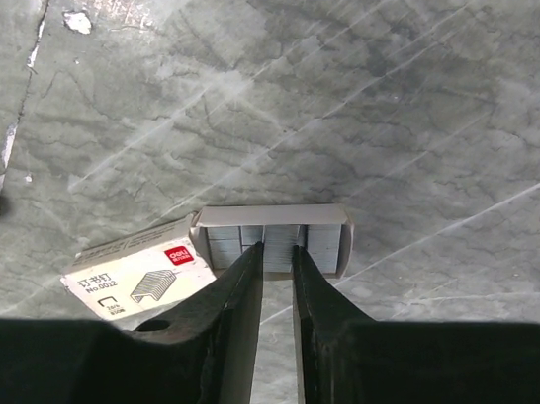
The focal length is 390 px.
### I want to know how far the tiny staple box at column 138, row 273 is from the camera.
[1] 14.6 cm
[2] 6.9 cm
1

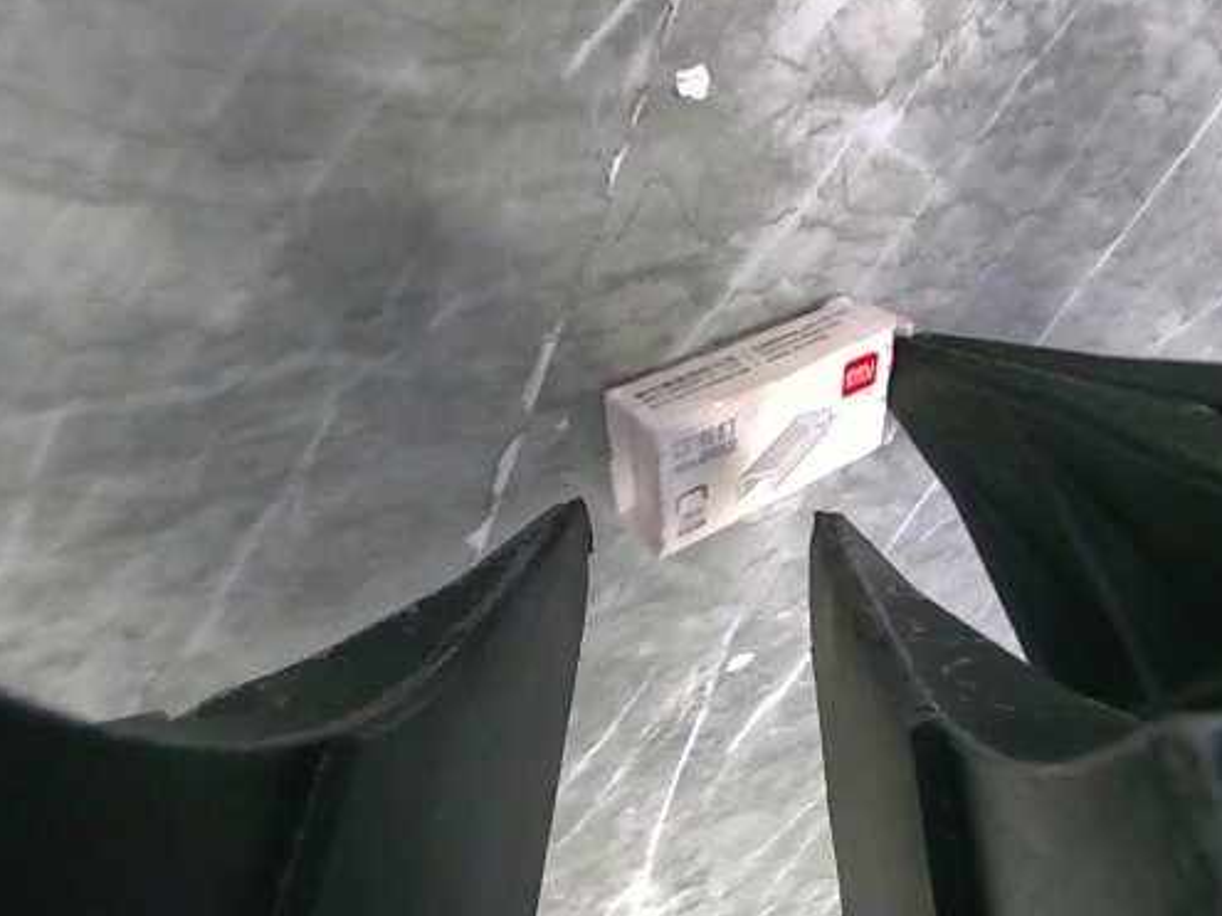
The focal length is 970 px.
### I want to know how far the box is from the camera.
[1] 4.5 cm
[2] 33.1 cm
[3] 8.7 cm
[4] 17.0 cm
4

